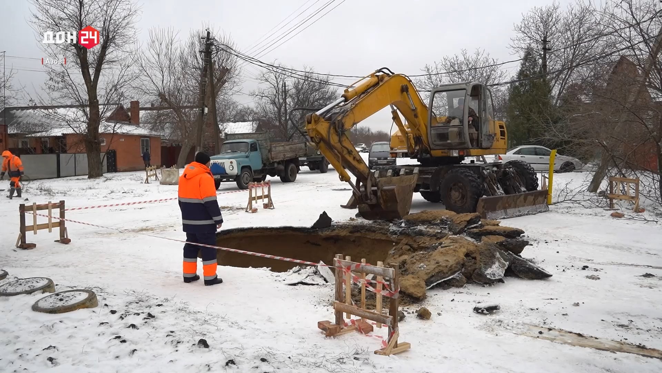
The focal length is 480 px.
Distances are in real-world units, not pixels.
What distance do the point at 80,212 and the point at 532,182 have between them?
1315 centimetres

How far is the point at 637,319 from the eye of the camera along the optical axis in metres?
5.31

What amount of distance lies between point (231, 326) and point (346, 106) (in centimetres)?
579

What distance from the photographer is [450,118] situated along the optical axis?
12.1 m

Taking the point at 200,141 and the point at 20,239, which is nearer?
the point at 20,239

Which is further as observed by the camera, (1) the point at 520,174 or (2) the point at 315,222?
(1) the point at 520,174

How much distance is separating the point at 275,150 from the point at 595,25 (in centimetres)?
1356

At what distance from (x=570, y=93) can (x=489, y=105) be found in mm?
3816

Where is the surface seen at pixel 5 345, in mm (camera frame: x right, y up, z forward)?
(-2798, -1364, 4098)

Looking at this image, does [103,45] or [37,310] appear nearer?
[37,310]

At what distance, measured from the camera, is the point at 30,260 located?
803 cm

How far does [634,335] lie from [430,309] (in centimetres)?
209

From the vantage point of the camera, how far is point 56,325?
4.53 m

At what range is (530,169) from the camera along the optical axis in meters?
14.2

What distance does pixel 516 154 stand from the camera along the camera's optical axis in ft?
76.9

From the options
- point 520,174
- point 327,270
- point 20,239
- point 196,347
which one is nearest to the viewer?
point 196,347

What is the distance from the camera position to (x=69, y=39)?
26.2 metres

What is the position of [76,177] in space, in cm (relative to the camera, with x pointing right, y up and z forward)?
(-1486, 51, 2783)

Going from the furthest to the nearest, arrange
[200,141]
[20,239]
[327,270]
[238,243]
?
[200,141], [238,243], [20,239], [327,270]

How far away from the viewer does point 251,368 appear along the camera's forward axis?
12.9 ft

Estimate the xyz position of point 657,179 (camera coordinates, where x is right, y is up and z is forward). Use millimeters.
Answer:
(8656, 197, 12648)

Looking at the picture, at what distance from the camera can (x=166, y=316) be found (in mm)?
5043

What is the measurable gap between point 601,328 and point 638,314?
734mm
